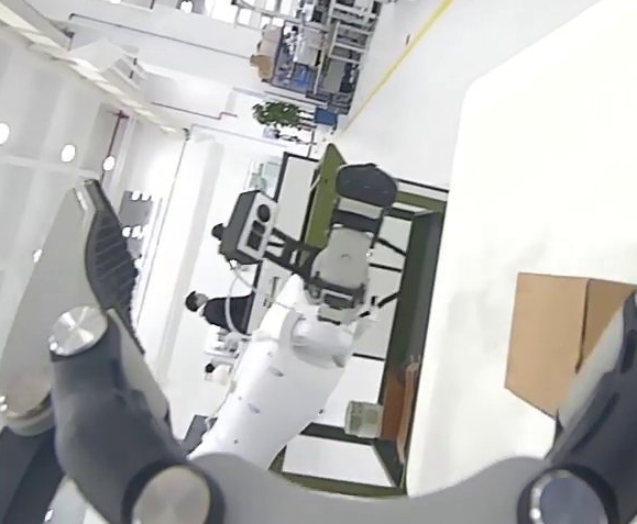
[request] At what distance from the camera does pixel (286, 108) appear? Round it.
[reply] 461 centimeters.
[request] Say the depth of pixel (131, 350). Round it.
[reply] 9 centimeters.
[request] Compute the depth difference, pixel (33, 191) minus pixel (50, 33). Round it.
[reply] 117 centimeters.
